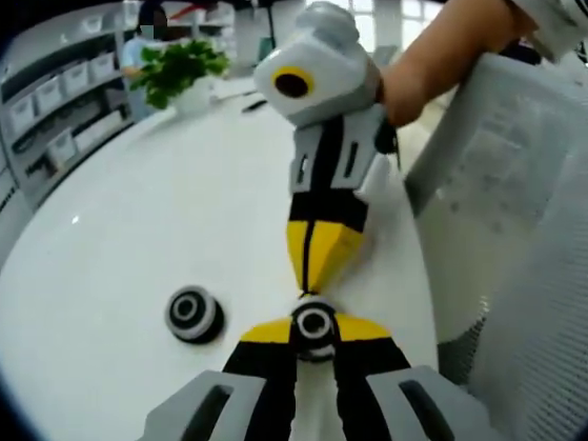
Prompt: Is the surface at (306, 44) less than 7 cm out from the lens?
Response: no

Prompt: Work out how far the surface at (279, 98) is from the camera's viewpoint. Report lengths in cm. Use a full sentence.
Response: Relative to the camera, the surface at (279, 98) sits at a depth of 14.2 cm.

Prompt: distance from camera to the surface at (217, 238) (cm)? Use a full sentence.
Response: In camera coordinates, the surface at (217, 238) has a depth of 21.0 cm.

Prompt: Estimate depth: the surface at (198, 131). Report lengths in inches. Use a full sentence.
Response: The surface at (198, 131) sits 19.9 in from the camera.

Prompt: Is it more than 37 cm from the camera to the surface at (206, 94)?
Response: yes

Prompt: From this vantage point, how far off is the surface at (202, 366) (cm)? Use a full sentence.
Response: In camera coordinates, the surface at (202, 366) has a depth of 12.0 cm.

